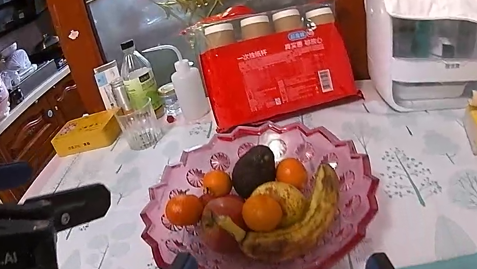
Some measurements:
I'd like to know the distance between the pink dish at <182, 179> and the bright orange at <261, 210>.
152mm.

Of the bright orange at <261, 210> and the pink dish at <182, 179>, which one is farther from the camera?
The pink dish.

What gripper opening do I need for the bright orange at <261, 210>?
42mm.

